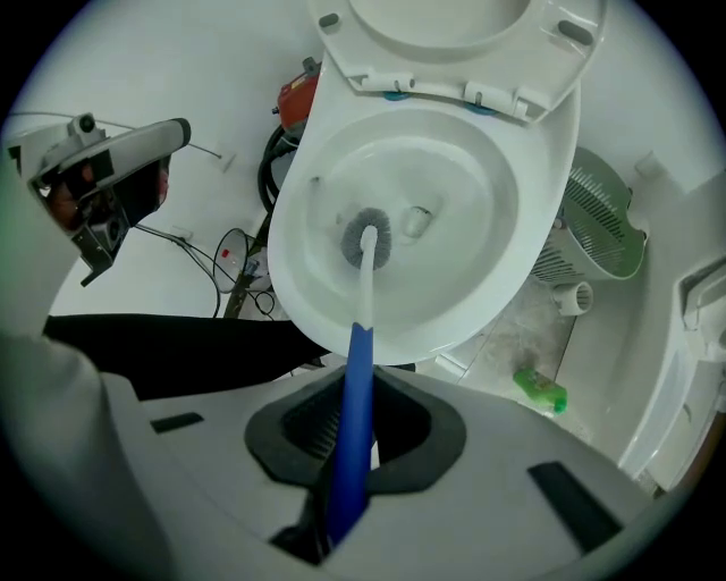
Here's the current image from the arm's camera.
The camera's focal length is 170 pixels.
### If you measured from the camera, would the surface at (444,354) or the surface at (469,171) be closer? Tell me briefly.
Going with the surface at (469,171).

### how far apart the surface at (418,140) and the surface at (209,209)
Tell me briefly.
About 740 millimeters apart.

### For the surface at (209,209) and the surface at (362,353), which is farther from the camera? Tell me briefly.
The surface at (209,209) is more distant.

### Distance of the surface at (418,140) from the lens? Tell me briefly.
Somewhere near 253 millimeters.

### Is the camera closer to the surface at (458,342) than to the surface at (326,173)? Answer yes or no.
Yes.

